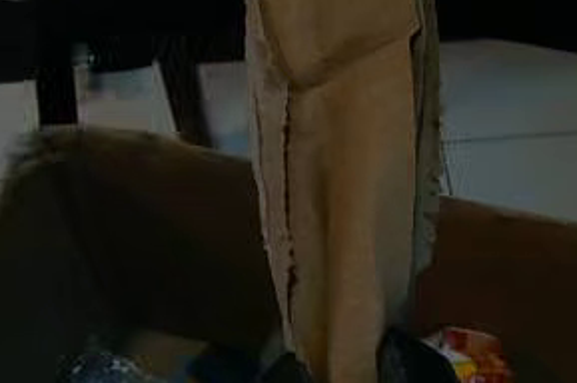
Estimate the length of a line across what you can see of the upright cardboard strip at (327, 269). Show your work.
Physical size ≈ 2.2 cm
Edges: (273, 273), (426, 262)
Size in pixels = √((426 − 273)² + (273 − 262)²) = 153 px
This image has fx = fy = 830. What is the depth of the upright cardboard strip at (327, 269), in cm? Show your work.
Distance from the camera = focal length × physical size ÷ size in pixels = 830 × 2.2 ÷ 153 = 11.9 cm
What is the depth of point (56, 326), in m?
0.421
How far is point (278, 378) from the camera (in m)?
0.095
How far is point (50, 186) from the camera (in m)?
0.391
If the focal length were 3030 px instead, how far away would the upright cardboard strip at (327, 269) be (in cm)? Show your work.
Distance from the camera = focal length × physical size ÷ size in pixels = 3030 × 2.2 ÷ 153 = 43.6 cm
